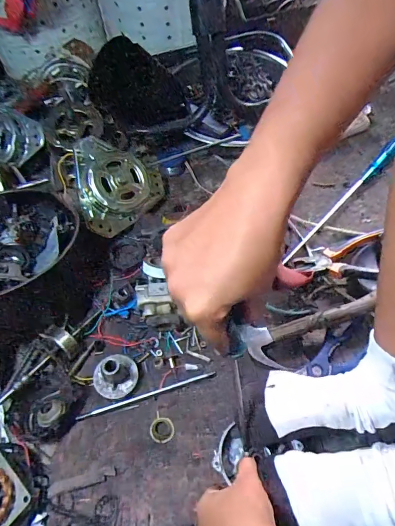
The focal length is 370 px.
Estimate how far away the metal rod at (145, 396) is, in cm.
49.1
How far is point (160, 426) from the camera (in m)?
0.461
